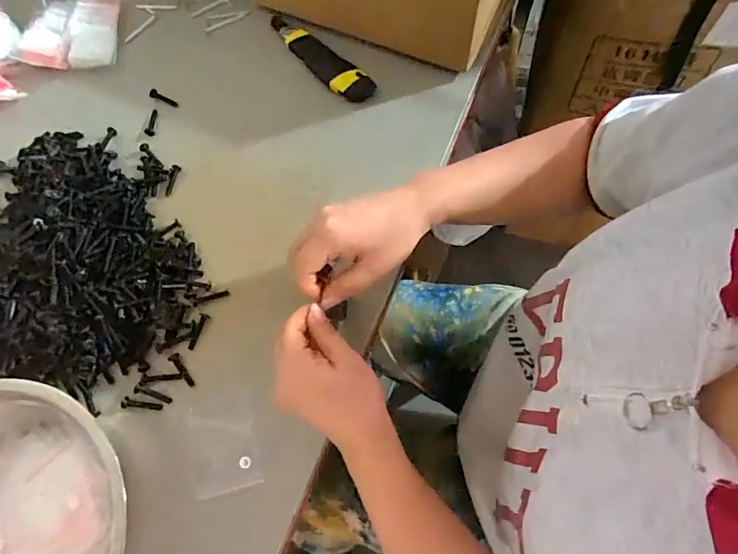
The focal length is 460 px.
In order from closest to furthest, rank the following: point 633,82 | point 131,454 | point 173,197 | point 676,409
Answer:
point 676,409 → point 131,454 → point 173,197 → point 633,82

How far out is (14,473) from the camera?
41.5cm

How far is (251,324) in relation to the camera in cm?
46.0

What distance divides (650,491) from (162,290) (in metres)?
0.440

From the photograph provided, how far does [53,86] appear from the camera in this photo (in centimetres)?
59.9

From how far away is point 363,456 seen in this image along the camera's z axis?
34.4 cm

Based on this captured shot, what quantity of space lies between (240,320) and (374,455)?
199 mm

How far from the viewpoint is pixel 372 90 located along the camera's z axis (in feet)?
1.819

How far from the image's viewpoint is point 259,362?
0.448 metres

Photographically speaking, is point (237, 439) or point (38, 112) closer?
point (237, 439)

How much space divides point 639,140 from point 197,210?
0.432 metres

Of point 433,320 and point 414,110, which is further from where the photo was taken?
point 433,320

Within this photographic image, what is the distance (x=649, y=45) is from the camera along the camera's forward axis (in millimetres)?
624

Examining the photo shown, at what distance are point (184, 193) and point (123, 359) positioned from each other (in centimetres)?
19.4

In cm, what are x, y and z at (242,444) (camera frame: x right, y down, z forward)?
(-11.8, 15.6, 42.5)

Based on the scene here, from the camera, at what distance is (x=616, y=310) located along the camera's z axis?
29.7cm

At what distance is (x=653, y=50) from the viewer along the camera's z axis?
628 mm

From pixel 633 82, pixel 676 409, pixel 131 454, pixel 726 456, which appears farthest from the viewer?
pixel 633 82

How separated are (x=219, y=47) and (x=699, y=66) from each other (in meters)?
0.652

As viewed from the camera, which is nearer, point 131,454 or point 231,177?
point 131,454

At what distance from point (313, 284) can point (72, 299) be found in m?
0.257

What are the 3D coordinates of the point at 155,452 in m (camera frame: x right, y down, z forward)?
(-0.197, 0.162, 0.421)

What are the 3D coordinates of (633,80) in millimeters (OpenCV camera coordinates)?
(392, -290, 674)
